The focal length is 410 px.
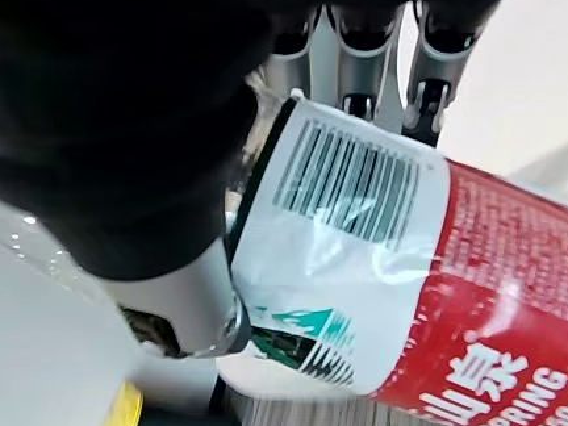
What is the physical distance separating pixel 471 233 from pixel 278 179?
5.1 cm

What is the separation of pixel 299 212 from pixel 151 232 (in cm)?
4.3

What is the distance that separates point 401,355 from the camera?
0.104 meters

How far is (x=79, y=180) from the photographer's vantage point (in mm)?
53

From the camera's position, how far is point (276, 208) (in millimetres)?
99

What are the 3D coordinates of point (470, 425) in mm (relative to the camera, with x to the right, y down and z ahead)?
(53, 60, 117)

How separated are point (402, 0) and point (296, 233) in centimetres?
5.3

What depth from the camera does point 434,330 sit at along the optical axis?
0.101 m

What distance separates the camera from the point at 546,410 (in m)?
0.106

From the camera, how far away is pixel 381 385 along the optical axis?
11.0 cm

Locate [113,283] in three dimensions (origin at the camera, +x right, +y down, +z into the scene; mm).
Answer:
(-31, 13, 75)

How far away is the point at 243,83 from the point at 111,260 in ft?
0.122

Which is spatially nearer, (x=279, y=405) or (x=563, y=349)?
(x=563, y=349)

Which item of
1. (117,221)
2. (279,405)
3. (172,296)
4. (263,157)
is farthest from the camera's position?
(279,405)

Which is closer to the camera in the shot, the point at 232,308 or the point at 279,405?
the point at 232,308

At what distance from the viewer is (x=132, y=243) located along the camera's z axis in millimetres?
66

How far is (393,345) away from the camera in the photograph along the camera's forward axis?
0.340 feet

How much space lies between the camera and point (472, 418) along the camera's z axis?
0.373ft

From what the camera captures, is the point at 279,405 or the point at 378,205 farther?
the point at 279,405

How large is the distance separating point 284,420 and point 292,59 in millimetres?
1143

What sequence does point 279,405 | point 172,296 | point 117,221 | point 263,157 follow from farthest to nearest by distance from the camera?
point 279,405
point 263,157
point 172,296
point 117,221

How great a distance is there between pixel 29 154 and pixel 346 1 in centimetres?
5.5

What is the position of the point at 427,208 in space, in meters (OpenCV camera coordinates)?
(0.037, -0.001, 0.106)
